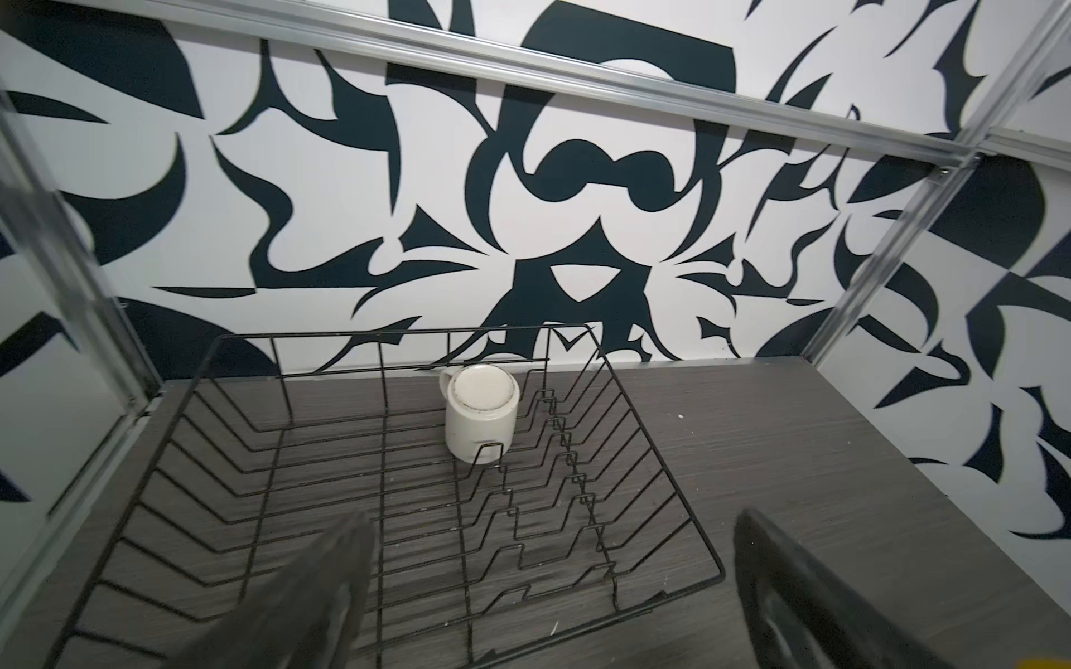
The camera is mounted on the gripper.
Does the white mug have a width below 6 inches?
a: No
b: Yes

b: Yes

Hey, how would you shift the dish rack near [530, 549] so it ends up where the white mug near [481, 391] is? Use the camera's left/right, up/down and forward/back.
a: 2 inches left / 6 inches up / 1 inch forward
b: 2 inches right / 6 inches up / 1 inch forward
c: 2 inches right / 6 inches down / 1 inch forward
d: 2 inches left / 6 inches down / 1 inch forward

a: 2 inches left / 6 inches up / 1 inch forward

